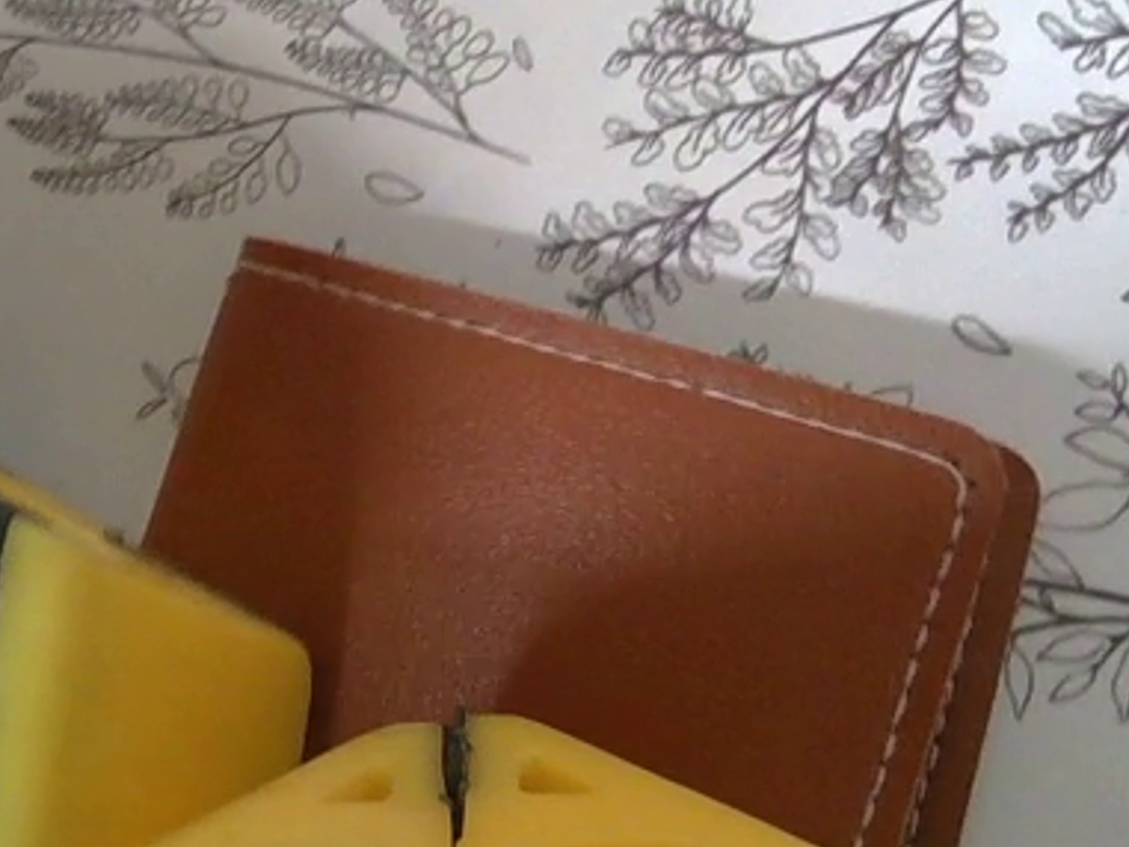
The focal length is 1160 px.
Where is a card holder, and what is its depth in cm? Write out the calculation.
Pixel: (635, 525)
Edges: (169, 459), (993, 682)
Apparent span = √((993 - 169)² + (682 - 459)²) = 854 px
Physical span ≈ 7.8 cm
Depth = focal length · physical span / apparent span = 1160 · 7.8 / 854 = 10.6 cm
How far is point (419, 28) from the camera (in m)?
0.129
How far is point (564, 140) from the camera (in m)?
0.123
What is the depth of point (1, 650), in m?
0.070
